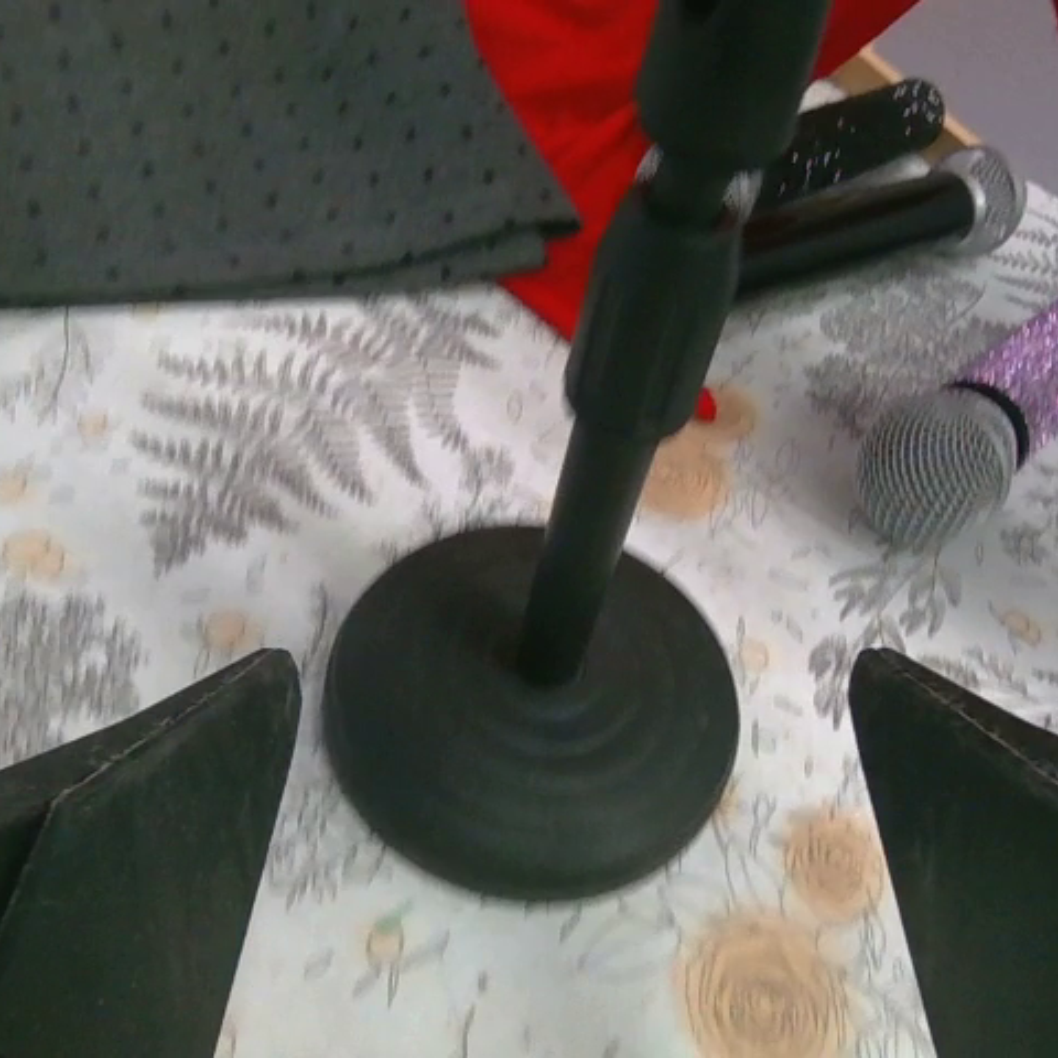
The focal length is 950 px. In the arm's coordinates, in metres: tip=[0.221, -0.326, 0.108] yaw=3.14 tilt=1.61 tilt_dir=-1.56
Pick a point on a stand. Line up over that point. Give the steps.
Stand: at (527, 715)
Where the gripper would land: (493, 887)
Offset right in the image ~ 0.004 m
Offset up in the image ~ 0.038 m
Image right, in the arm's axes = (cos(yaw), sin(yaw)) = (cos(3.14), sin(3.14)) = (-1.000, 0.002)
Image up, in the arm's axes = (-sin(yaw), cos(yaw)) = (-0.002, -1.000)
Move = offset right * image right + offset up * image up = 0.004 * (-1.000, 0.002) + 0.038 * (-0.002, -1.000) = (-0.004, -0.038) m
Goal = tip + move = (0.221, -0.326) + (-0.004, -0.038) = (0.217, -0.364) m
Length of the move = sqrt((-0.004)**2 + (-0.038)**2) = 0.038 m
Lined up already (within 0.02 m)? 0.038 >= 0.02, so no
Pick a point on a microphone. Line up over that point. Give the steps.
Microphone: at (955, 439)
Where the gripper would land: (493, 887)
Offset right in the image ~ 0.129 m
Offset up in the image ~ 0.136 m
Image right, in the arm's axes = (cos(yaw), sin(yaw)) = (cos(3.14), sin(3.14)) = (-1.000, 0.002)
Image up, in the arm's axes = (-sin(yaw), cos(yaw)) = (-0.002, -1.000)
Move = offset right * image right + offset up * image up = 0.129 * (-1.000, 0.002) + 0.136 * (-0.002, -1.000) = (-0.129, -0.136) m
Goal = tip + move = (0.221, -0.326) + (-0.129, -0.136) = (0.092, -0.462) m
Length of the move = sqrt((-0.129)**2 + (-0.136)**2) = 0.187 m
Lined up already (within 0.02 m)? 0.187 >= 0.02, so no
